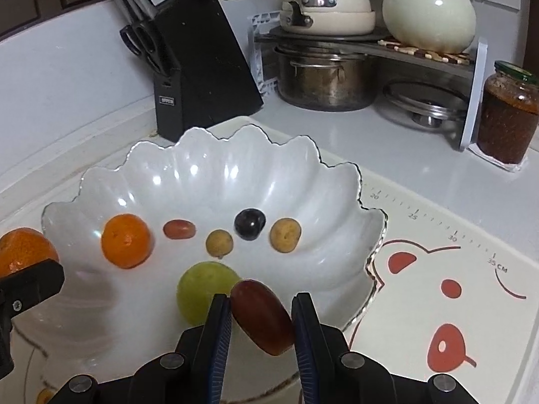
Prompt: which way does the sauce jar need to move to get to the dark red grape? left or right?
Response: left

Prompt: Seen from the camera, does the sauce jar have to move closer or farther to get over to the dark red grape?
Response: closer

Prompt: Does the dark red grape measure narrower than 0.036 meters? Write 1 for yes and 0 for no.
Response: 1

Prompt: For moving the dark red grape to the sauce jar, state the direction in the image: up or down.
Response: up

